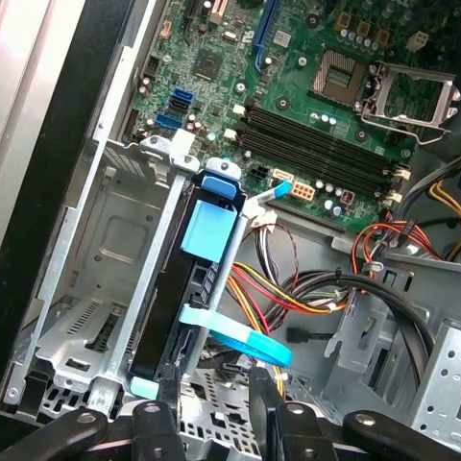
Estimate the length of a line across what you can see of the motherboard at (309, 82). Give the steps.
Physical span ≈ 23.6 cm
Endpoints: (158, 29), (427, 124)
Apparent span = √((427 - 158)² + (124 - 29)²) = 285 px
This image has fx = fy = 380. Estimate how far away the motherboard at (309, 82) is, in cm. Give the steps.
Distance = focal length · physical span / apparent span = 380 · 23.6 / 285 = 31.5 cm
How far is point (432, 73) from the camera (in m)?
0.314
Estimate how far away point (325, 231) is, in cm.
34.3
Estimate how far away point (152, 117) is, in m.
0.318
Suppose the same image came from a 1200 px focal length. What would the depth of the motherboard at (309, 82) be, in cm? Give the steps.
Distance = focal length · physical span / apparent span = 1200 · 23.6 / 285 = 99.4 cm
